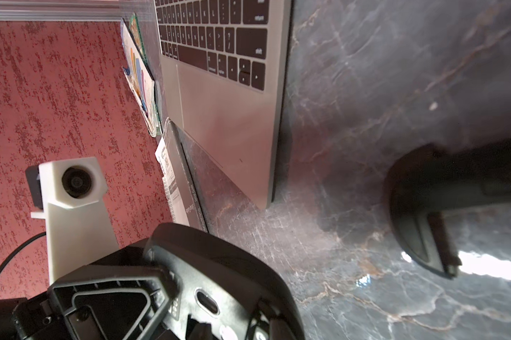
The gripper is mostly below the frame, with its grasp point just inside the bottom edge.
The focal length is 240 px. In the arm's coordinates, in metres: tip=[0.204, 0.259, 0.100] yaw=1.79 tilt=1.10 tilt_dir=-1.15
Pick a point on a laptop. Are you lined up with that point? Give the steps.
Laptop: at (223, 32)
Going straight down, the gripper lands at: (251, 328)
Offset right in the picture: about -0.175 m
Offset up in the picture: about 0.082 m
Picture right, in the arm's axes = (cos(yaw), sin(yaw)) = (cos(1.79), sin(1.79)) = (-0.217, 0.976)
Picture up, in the arm's axes = (-sin(yaw), cos(yaw)) = (-0.976, -0.217)
Move = offset right * picture right + offset up * picture up = -0.175 * (-0.217, 0.976) + 0.082 * (-0.976, -0.217) = (-0.042, -0.189) m
Target = tip + move = (0.204, 0.259) + (-0.042, -0.189) = (0.162, 0.070) m
Length of the move = sqrt((-0.042)^2 + (-0.189)^2) = 0.194 m
Lined up (within 0.02 m)? 0.194 >= 0.02, so no
